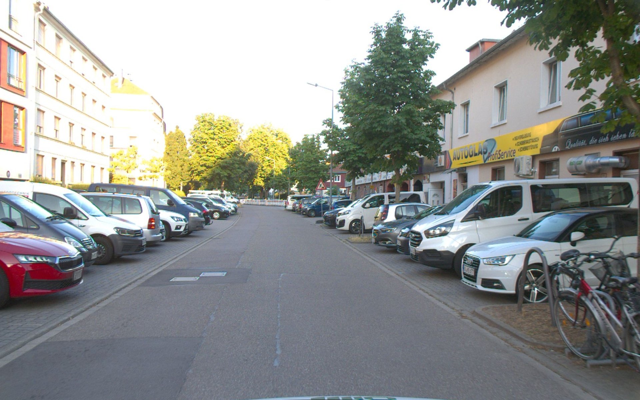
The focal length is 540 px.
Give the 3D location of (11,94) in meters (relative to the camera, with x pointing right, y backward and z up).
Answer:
(-19.66, -33.76, 6.12)

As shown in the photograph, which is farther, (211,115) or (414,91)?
(211,115)

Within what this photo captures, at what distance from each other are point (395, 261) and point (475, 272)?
6015mm

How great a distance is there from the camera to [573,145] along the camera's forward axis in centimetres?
1736

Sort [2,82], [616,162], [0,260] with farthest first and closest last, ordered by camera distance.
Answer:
[2,82]
[616,162]
[0,260]

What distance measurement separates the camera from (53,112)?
40.6 metres

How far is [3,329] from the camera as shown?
21.8 ft

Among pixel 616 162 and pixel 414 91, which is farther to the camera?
pixel 414 91

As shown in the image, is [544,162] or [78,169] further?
[78,169]

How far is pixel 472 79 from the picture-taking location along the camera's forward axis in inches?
1068

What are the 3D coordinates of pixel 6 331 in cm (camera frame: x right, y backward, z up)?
(-386, -652, -155)

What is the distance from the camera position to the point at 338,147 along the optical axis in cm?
3334

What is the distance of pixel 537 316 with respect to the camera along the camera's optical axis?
725 centimetres

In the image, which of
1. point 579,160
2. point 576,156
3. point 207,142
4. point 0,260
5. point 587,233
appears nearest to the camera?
point 0,260

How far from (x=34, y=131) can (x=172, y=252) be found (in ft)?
85.5

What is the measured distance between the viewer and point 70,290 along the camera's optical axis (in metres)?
8.01

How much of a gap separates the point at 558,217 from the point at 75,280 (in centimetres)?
787

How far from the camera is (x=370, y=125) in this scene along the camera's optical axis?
2080 cm

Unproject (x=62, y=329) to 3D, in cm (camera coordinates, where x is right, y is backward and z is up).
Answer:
(-333, -683, -161)

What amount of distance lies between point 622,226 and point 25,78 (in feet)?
122

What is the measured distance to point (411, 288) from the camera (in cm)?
1031

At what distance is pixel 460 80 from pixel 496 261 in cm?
2178

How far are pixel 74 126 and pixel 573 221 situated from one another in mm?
45286
